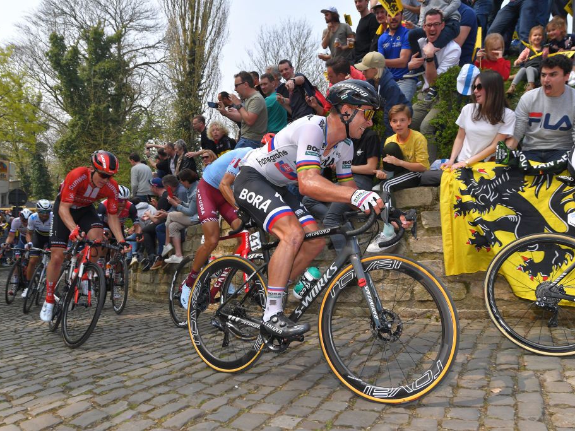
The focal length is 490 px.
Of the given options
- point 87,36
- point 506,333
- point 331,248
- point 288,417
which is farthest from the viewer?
point 87,36

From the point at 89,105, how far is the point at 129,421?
32216 mm

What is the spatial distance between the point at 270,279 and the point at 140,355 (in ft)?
6.61

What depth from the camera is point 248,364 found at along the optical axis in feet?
12.7

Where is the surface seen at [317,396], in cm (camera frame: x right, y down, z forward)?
(21, 124, 337)

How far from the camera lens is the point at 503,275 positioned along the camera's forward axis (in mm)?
4464

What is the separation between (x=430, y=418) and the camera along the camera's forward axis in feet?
9.59

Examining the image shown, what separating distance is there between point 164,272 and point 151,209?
2.06 m

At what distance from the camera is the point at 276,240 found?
3975 millimetres

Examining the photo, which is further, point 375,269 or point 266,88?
point 266,88

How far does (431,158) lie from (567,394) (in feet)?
14.1

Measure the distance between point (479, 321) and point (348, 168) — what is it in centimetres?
238

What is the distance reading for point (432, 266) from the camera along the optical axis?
18.0ft

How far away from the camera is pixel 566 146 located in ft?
16.9

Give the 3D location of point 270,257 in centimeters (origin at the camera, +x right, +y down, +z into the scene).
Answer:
(-14, 34, 401)

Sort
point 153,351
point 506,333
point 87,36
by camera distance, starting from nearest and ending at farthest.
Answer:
point 506,333
point 153,351
point 87,36

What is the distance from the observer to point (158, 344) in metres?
5.29

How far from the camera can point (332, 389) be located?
3493mm

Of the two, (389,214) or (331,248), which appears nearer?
(389,214)

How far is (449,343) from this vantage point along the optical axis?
2.97 metres

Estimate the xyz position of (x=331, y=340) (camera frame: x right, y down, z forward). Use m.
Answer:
(0.30, 0.84, 3.32)

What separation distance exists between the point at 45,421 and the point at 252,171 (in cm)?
231

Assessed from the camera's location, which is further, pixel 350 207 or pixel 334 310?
pixel 350 207
